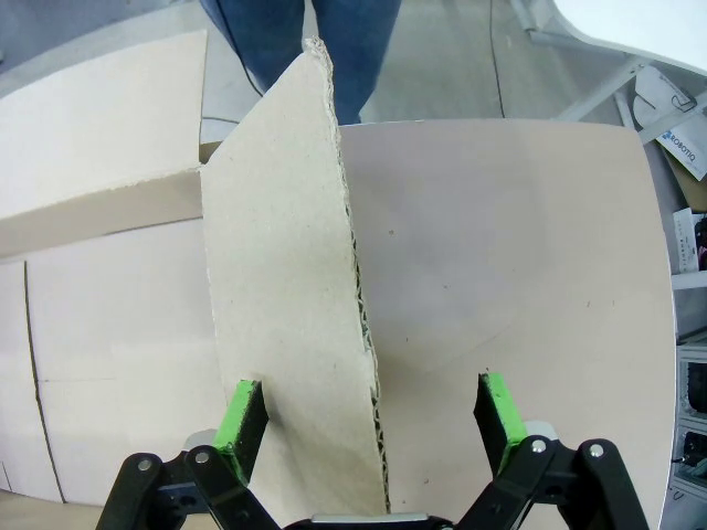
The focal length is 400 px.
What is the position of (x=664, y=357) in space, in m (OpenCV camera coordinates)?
(0.280, 0.070, 0.272)

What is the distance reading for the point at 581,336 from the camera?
0.931ft

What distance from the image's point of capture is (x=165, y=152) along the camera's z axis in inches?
8.98

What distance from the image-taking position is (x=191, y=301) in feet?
1.002

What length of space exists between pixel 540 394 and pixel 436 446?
90 millimetres

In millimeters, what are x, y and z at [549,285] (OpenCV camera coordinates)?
(159, 6, 291)

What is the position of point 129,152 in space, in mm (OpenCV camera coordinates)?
(-143, -82, 230)

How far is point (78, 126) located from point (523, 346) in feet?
1.228

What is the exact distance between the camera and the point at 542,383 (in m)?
0.281

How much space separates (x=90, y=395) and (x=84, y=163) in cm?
20.7

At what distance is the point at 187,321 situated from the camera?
0.304 m

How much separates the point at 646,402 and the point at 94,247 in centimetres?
51.2

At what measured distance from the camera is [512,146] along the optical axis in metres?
0.304

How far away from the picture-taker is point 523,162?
30.2cm

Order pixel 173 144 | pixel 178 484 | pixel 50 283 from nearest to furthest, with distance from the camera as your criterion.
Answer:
pixel 178 484 → pixel 173 144 → pixel 50 283

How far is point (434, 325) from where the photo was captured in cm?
29.3

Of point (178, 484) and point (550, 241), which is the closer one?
point (178, 484)

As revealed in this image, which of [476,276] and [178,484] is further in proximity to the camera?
[476,276]

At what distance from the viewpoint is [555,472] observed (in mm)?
84

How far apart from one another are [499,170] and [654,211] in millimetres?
159

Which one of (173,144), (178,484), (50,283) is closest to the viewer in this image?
(178,484)

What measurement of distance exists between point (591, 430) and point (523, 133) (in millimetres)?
256
